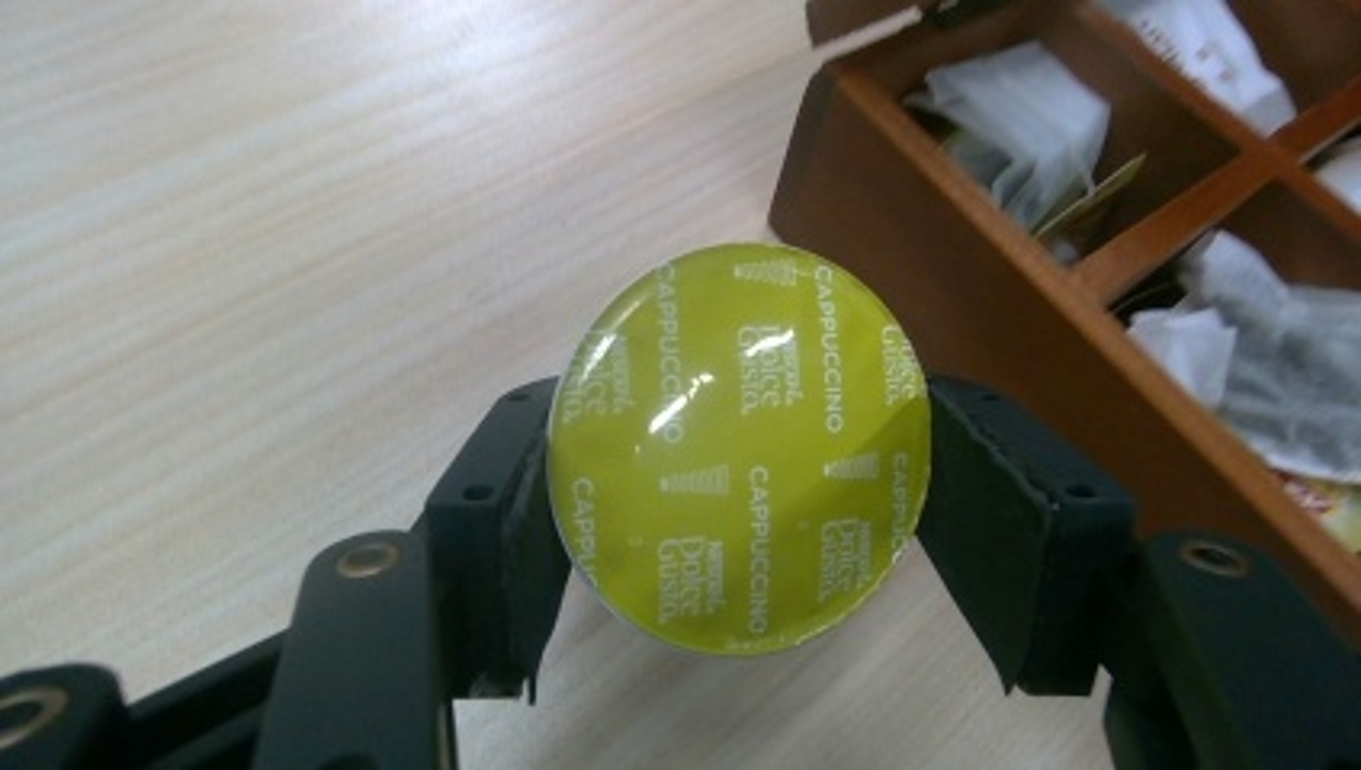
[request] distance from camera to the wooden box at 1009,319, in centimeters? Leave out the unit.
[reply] 13.0
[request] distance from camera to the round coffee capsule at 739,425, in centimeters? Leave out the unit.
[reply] 8.1
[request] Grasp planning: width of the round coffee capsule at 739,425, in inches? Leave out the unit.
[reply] 1.8
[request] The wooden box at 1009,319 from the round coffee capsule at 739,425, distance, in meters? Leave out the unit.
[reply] 0.076
